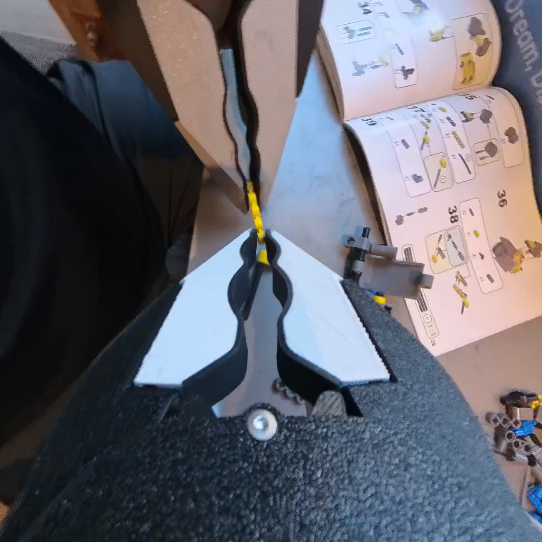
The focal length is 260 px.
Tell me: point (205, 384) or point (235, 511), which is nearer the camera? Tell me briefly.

Pretty sure it's point (235, 511).

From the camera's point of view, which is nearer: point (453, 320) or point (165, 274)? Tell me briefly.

Point (453, 320) is the nearer one.

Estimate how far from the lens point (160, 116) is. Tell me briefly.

Close to 28.2 cm.

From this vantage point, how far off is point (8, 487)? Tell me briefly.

I'd estimate 22.8 cm.

